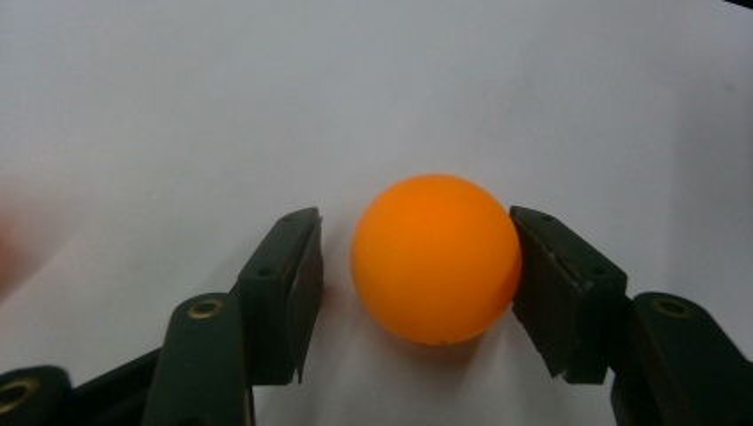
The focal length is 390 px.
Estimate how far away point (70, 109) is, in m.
0.137
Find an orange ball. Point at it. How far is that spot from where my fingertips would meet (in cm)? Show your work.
Where the fingertips would meet: pixel (409, 238), depth ≈ 11.4 cm
Orange ball: pixel (435, 258), depth ≈ 6.8 cm
Forward = object depth - fingertip depth = 6.8 - 11.4 = -4.6 cm
Right of the fingertips ≈ 0.1 cm
Down from the fingertips ≈ 0.0 cm
Distance = sqrt(forward^2 + right^2 + down^2) = sqrt((-4.6)^2 + 0.1^2 + 0.0^2) = 4.6 cm
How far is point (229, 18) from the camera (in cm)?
17.4
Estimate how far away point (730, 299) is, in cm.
11.8
